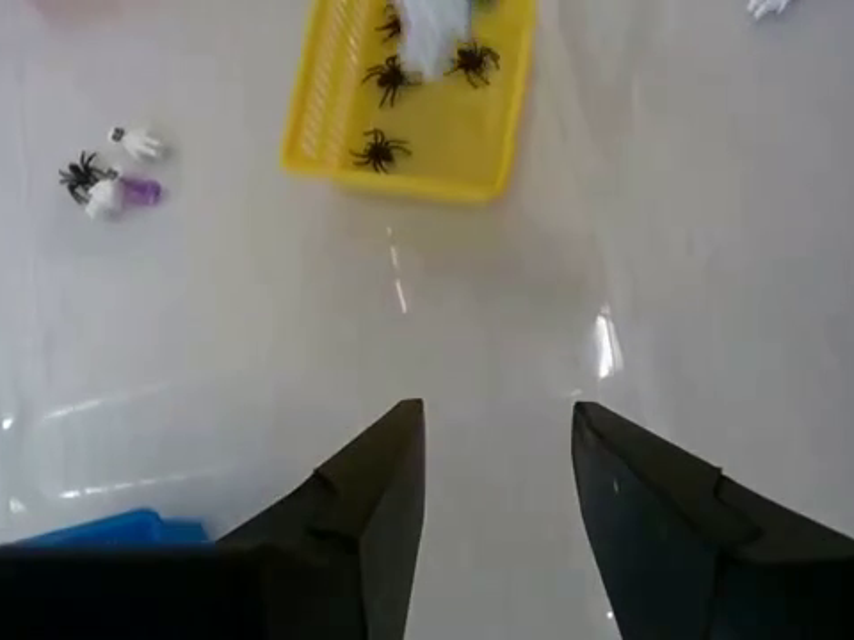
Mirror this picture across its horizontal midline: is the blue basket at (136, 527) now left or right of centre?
Left
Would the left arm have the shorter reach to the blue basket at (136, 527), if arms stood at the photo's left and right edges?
Yes
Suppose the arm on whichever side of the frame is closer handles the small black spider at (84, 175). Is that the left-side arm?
Yes
